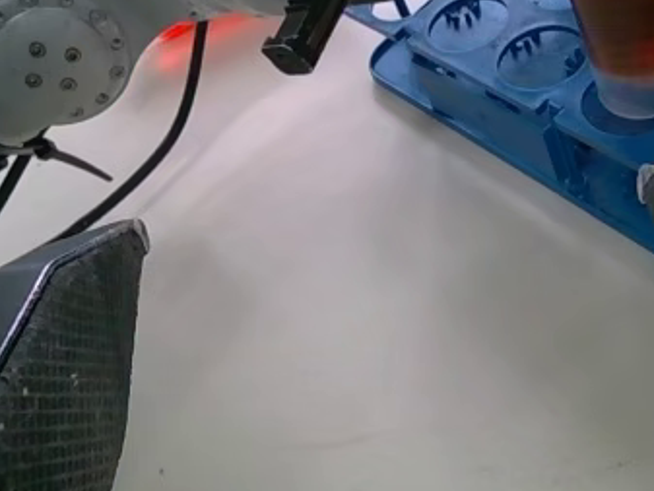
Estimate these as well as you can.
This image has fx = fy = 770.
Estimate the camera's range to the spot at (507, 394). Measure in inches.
9.1 inches.
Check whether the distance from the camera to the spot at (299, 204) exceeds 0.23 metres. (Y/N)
Y.
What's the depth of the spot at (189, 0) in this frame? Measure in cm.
24.8 centimetres.
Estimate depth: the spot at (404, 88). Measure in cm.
31.2 centimetres.
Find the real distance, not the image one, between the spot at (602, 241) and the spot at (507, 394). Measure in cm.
6.0 centimetres.
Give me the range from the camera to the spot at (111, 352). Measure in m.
0.089 metres.
